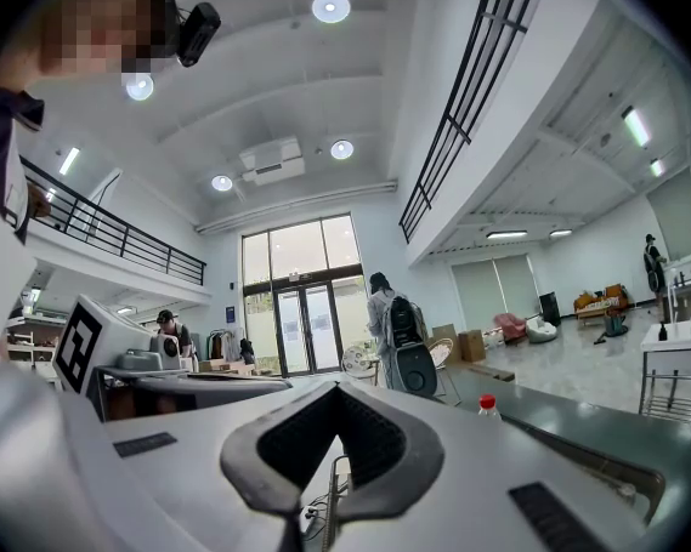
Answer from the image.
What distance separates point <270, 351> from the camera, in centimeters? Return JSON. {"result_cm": 410.6}
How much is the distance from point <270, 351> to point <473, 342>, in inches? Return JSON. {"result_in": 185.3}
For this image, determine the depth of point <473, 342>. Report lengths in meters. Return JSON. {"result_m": 3.379}
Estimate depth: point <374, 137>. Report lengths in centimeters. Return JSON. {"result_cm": 400.1}
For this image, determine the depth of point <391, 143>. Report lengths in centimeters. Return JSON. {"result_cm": 358.4}
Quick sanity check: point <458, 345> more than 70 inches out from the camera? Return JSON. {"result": true}
